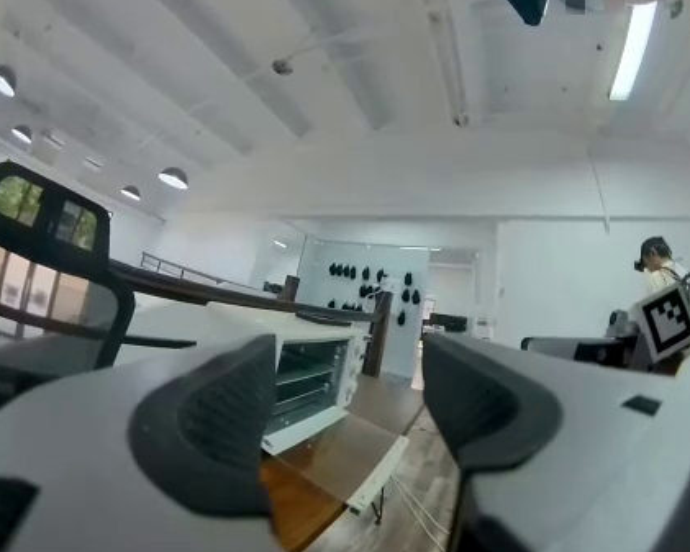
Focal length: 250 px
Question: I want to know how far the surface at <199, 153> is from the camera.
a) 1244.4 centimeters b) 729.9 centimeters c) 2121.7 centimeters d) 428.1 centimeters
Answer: d) 428.1 centimeters

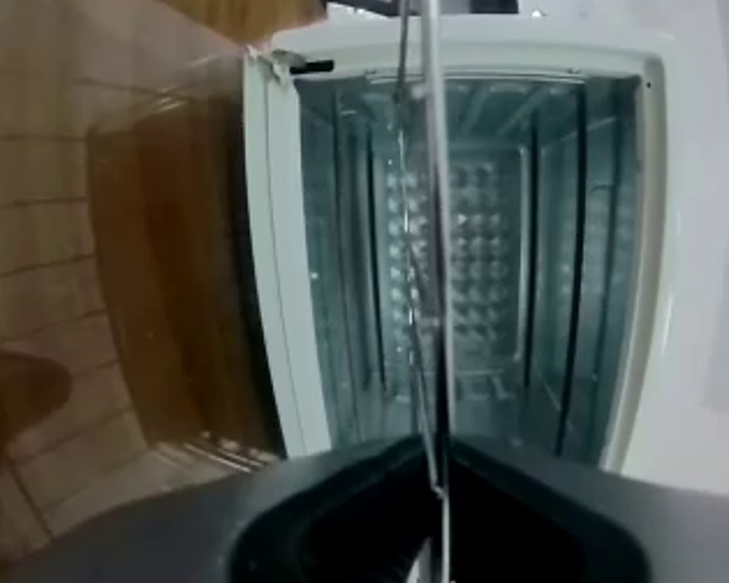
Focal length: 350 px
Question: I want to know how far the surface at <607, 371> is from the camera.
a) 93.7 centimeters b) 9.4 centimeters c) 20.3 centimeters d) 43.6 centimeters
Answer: c) 20.3 centimeters

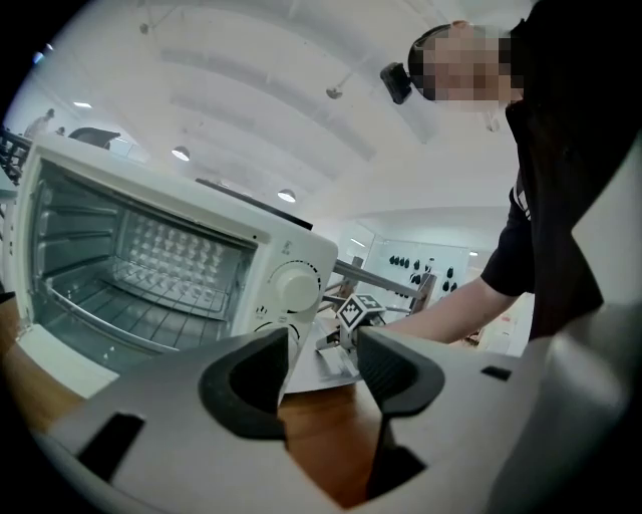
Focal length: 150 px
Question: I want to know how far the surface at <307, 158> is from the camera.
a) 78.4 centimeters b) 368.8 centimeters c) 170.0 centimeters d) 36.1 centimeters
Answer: b) 368.8 centimeters

